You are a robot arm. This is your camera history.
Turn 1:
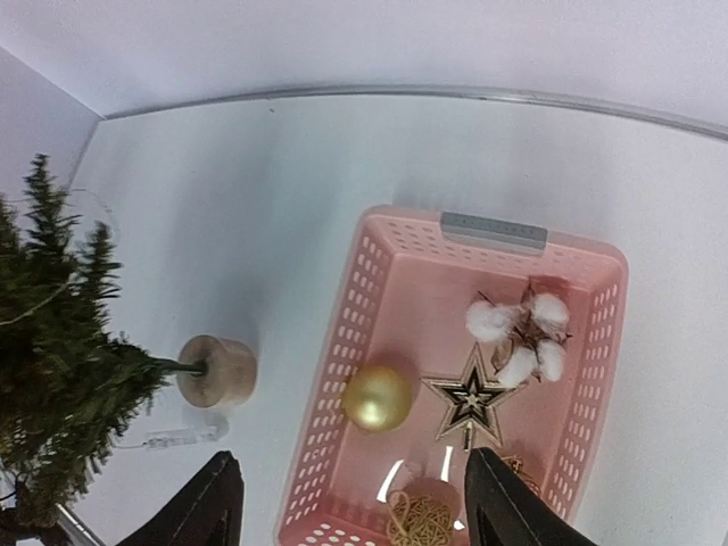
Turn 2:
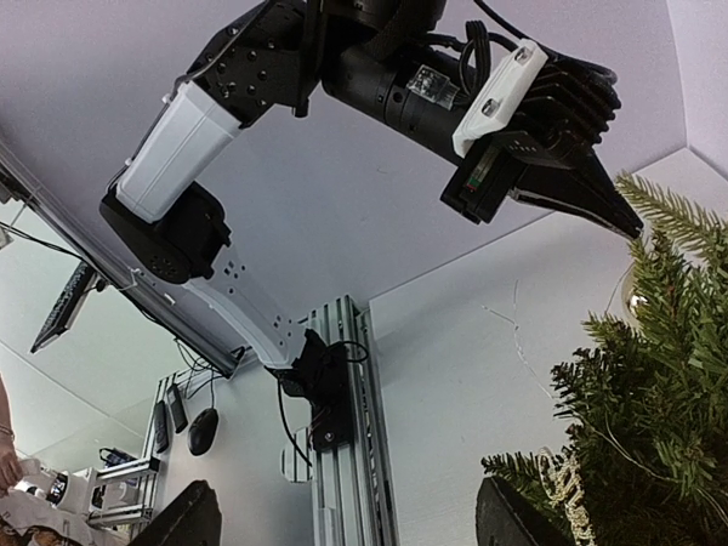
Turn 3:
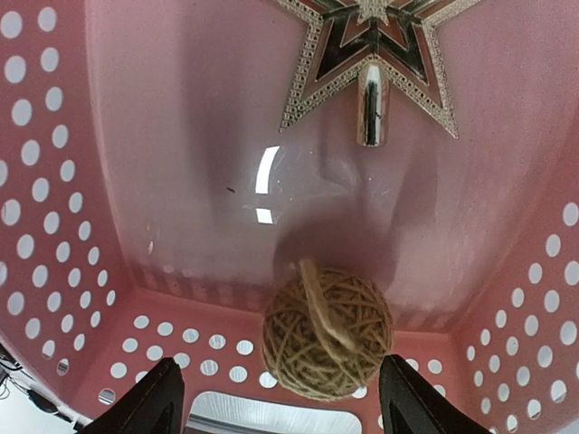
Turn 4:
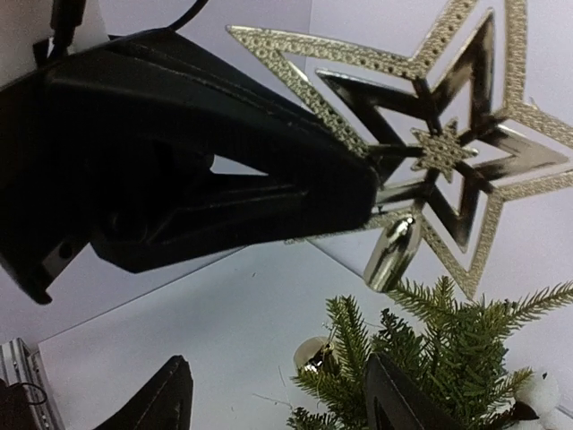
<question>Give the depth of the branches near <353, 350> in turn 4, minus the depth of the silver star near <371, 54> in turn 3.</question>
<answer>0.143 meters</answer>
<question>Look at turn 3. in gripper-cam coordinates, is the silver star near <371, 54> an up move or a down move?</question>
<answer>Up</answer>
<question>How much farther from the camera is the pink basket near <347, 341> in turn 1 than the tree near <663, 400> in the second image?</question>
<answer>0.189 meters</answer>
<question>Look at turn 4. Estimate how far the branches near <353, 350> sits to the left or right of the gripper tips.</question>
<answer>0.060 meters to the right</answer>
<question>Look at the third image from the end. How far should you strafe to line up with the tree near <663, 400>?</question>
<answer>0.121 meters to the right</answer>
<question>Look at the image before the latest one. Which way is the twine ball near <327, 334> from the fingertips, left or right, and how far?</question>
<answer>0.017 meters to the right</answer>
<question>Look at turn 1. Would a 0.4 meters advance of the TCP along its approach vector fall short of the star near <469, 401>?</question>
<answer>No</answer>
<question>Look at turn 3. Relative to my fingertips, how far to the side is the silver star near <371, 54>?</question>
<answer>0.028 meters to the right</answer>
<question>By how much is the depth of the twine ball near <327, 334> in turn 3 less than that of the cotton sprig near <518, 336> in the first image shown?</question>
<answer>0.201 meters</answer>
